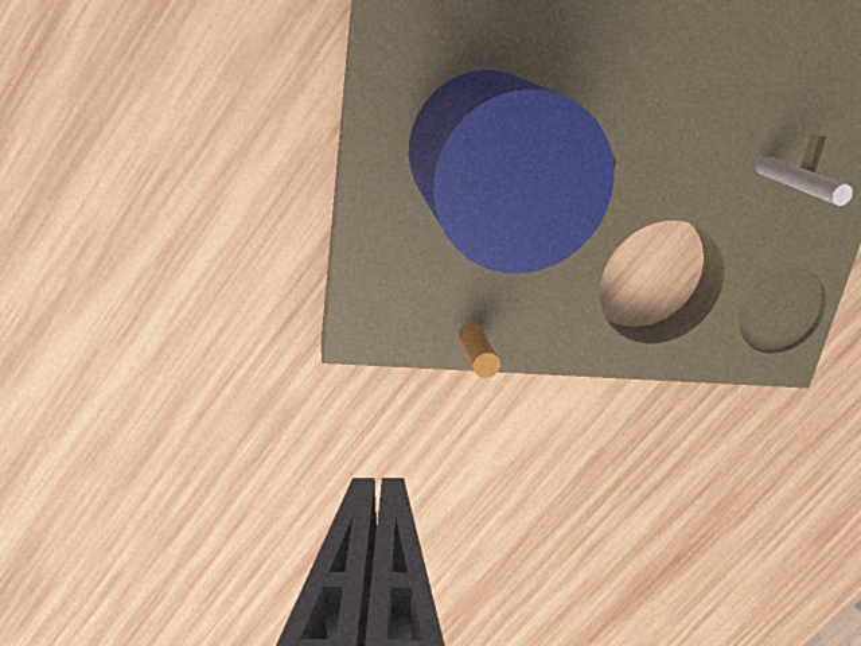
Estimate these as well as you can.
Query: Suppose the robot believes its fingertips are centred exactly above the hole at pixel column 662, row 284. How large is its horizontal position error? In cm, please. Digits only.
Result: 11.5
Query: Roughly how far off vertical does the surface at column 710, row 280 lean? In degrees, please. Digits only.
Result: 0
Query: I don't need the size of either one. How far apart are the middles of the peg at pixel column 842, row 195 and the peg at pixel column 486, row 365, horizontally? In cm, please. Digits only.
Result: 11.7
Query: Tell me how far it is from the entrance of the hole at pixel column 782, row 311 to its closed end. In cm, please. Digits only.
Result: 0.3
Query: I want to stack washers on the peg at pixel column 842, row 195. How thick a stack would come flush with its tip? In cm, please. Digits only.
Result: 4.2
